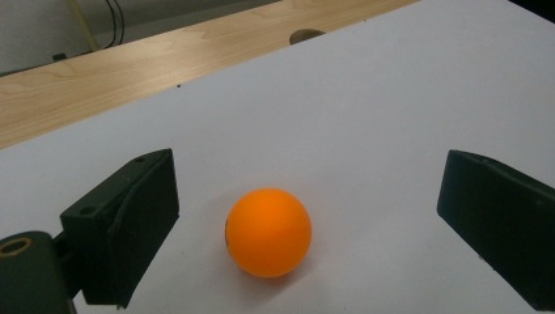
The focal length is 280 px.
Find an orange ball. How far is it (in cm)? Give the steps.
Pixel: (268, 228)
Edges: (268, 189), (268, 276)
Apparent span = 276 − 189 = 87 px
Real span ≈ 3.9 cm
Distance from the camera = focal length × real span / apparent span = 280 × 3.9 / 87 = 12.6 cm
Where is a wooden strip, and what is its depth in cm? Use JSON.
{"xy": [53, 94], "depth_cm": 22.6}
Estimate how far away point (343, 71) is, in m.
0.240
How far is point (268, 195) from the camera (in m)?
0.129
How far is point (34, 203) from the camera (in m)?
0.154
